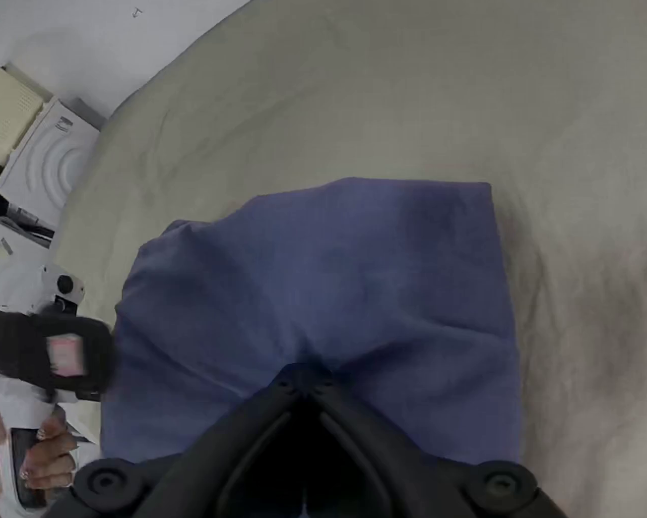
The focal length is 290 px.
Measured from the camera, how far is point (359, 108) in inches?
7.09

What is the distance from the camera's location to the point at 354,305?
0.105 meters

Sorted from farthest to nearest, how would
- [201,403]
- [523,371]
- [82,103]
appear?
[82,103]
[201,403]
[523,371]

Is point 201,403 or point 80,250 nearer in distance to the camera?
point 201,403

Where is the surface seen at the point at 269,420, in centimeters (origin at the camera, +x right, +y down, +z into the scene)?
(-1.4, 4.5, 7.0)

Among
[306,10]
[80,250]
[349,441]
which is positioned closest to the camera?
[349,441]

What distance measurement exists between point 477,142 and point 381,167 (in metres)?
0.056

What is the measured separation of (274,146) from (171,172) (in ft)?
0.529

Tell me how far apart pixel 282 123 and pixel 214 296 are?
0.156 metres

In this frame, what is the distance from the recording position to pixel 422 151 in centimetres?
14.6

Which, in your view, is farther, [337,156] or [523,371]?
[337,156]

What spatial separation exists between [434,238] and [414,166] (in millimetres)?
62

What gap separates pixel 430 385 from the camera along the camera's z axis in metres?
0.087

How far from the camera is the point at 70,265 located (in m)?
0.434

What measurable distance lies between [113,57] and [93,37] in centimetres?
14.2

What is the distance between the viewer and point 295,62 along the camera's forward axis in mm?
252

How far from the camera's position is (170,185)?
27.8cm

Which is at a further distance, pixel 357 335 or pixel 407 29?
pixel 407 29

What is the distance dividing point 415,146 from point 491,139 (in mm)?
43

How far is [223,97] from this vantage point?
300mm

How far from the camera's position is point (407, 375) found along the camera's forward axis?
0.300 feet

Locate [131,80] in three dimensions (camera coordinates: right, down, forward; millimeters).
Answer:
(-862, -795, 924)

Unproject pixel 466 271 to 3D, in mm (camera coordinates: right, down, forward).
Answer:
(52, 5, 96)
